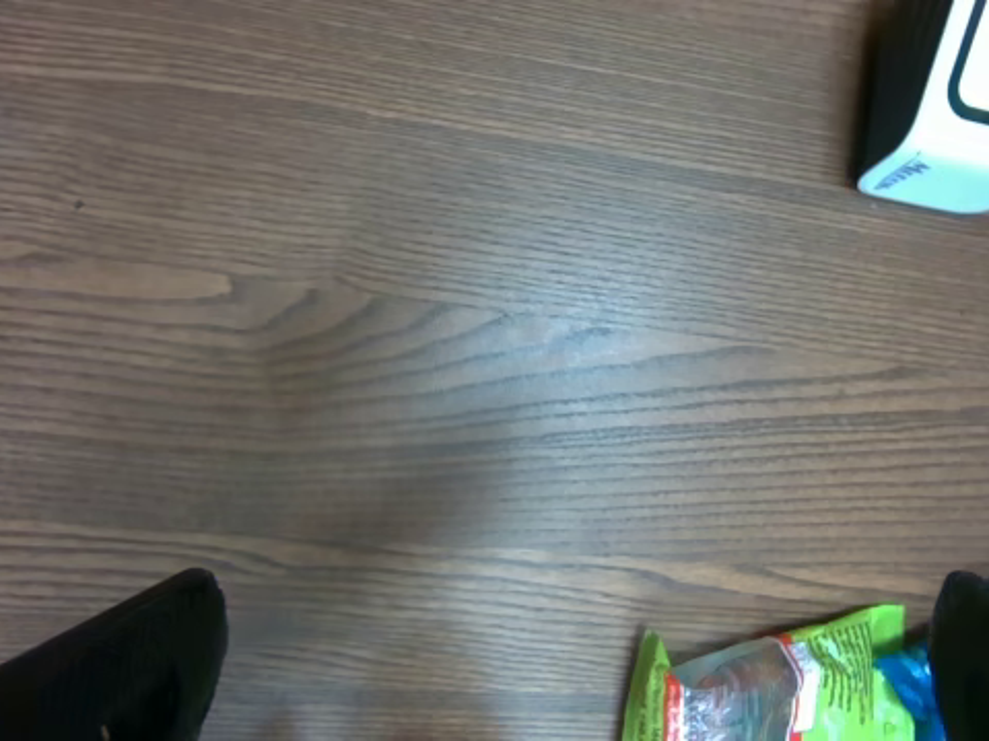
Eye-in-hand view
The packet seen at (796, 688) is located 13 inches from the end effector's fingertips.
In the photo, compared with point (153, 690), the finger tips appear higher.
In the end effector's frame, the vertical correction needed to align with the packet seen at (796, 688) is 9 inches down.
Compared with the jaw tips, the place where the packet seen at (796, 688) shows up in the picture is lower.
